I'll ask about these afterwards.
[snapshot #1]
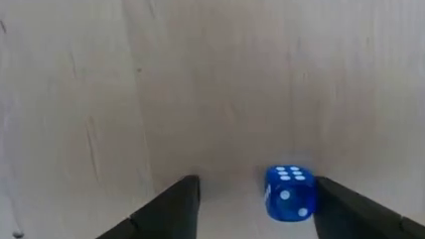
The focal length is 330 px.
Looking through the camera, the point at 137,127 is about 0.097 metres away.
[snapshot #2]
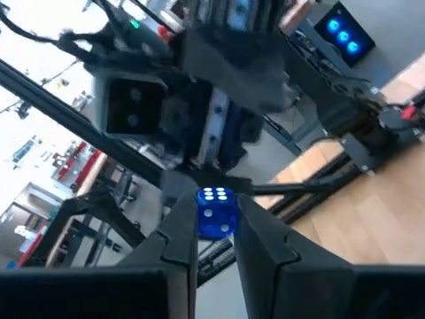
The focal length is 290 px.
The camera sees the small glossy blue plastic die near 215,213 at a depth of 0.097 metres.
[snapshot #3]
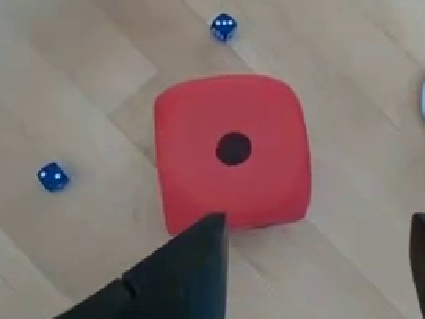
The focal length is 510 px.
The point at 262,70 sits 0.356 metres from the camera.
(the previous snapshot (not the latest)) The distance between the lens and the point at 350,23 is 2.209 metres.
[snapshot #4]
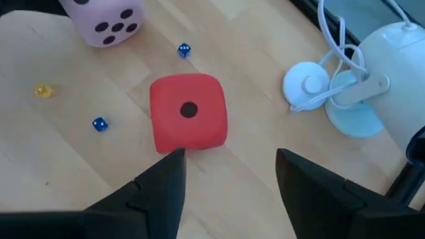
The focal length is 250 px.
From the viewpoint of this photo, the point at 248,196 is 0.335 metres away.
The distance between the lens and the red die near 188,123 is 0.256 metres.
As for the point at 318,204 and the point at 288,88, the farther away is the point at 288,88.
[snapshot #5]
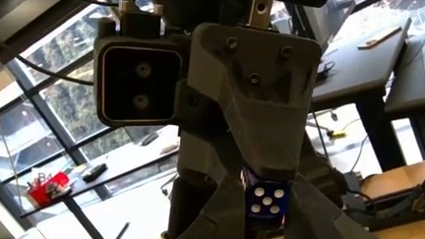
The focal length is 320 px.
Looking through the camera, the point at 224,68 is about 0.161 metres away.
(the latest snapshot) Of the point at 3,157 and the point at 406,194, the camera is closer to the point at 406,194.
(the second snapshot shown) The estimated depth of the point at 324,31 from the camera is 2.231 metres.
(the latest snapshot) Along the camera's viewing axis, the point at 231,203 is 0.082 metres out.
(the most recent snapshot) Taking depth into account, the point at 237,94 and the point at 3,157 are 5.135 metres apart.
